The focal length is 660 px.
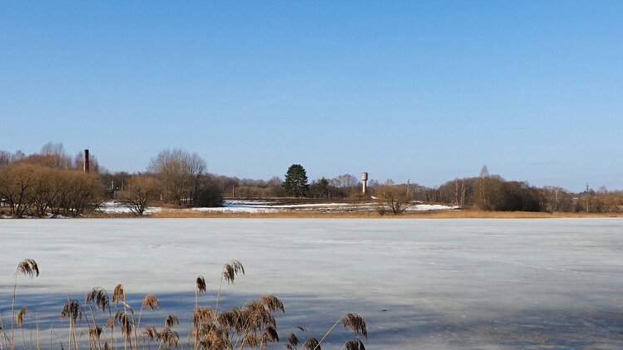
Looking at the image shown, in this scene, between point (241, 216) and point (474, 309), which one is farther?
point (241, 216)

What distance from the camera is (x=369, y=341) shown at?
5.57 metres

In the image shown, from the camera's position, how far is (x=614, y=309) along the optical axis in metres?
7.25

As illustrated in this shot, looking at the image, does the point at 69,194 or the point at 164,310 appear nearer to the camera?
the point at 164,310

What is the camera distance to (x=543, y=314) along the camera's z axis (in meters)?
6.94

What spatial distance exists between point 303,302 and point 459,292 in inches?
89.6

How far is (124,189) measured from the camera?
53529mm

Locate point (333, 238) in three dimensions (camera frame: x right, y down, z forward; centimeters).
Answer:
(65, 189, 1938)

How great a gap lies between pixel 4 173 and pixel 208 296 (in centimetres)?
4197

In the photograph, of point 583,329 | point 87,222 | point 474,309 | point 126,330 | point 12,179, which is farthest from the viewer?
point 12,179

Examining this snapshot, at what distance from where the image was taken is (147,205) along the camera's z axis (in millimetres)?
51201

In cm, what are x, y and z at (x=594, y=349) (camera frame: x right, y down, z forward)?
(235, 145, 535)

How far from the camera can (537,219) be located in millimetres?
40025

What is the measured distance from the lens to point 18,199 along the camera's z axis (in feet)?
147

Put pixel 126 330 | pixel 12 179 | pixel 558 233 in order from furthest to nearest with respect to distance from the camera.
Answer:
pixel 12 179
pixel 558 233
pixel 126 330

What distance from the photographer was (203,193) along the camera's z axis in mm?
57057

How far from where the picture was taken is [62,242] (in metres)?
17.2

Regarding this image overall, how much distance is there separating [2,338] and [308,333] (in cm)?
243

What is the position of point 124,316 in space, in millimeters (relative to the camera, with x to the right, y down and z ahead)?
(-834, 634, 2964)

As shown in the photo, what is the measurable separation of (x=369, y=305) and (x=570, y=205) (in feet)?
186

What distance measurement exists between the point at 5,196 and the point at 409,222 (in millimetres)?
26696

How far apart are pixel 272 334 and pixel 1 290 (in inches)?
257

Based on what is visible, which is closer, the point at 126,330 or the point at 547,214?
the point at 126,330
